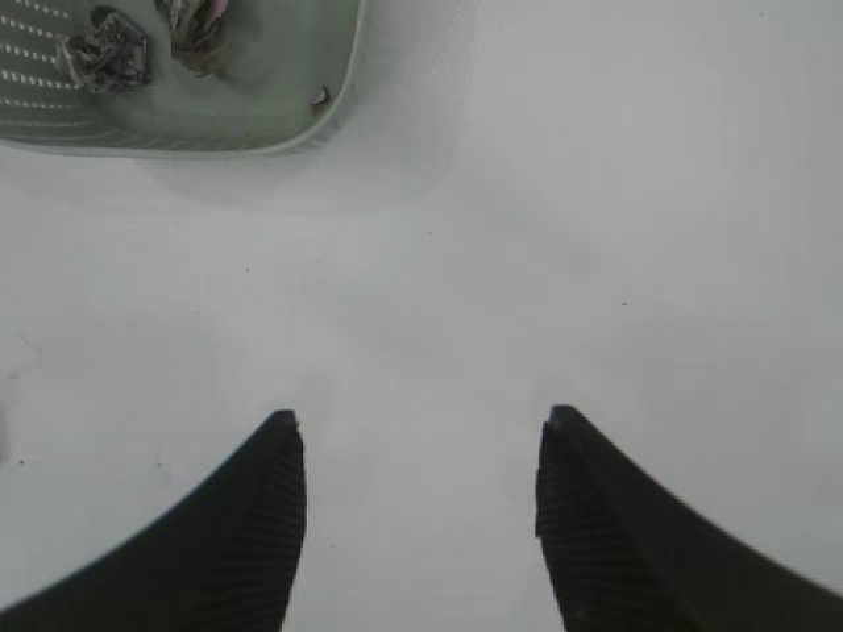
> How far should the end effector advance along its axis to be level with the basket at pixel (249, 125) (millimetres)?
roughly 213 mm
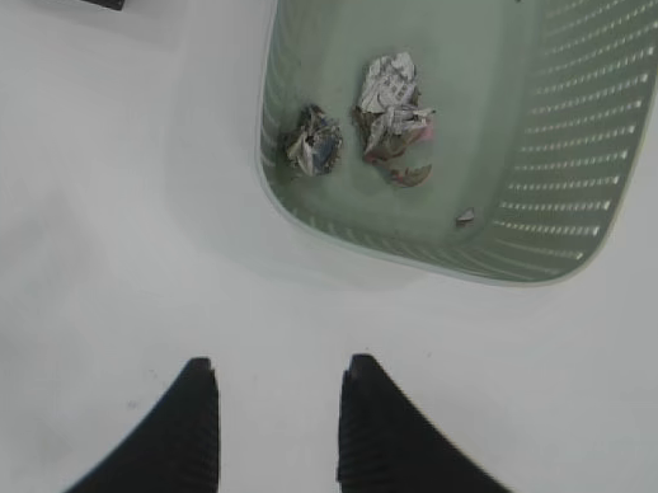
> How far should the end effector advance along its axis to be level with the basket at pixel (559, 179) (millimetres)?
roughly 180 mm
